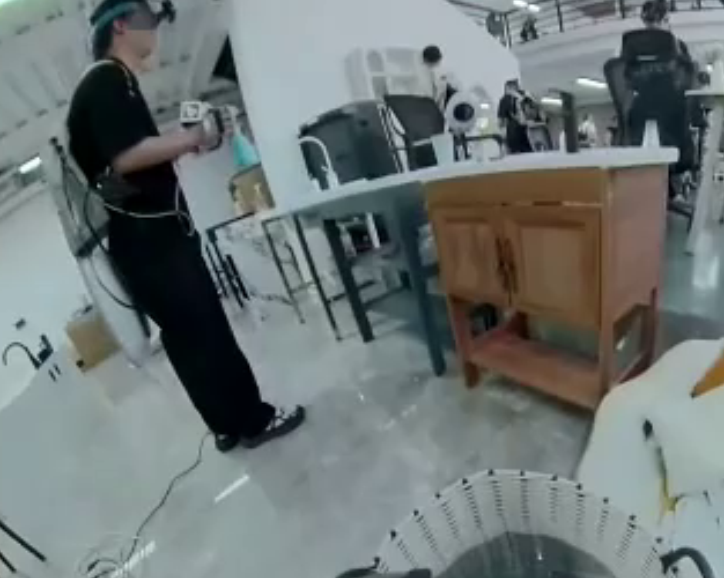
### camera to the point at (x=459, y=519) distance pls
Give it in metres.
roughly 0.422 m

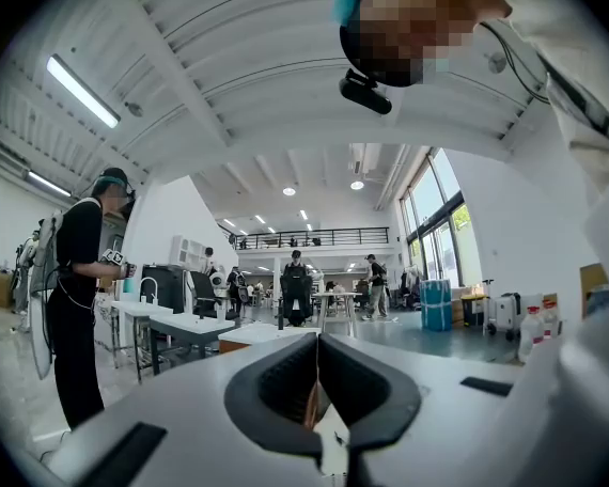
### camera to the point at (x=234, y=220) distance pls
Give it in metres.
roughly 7.298 m

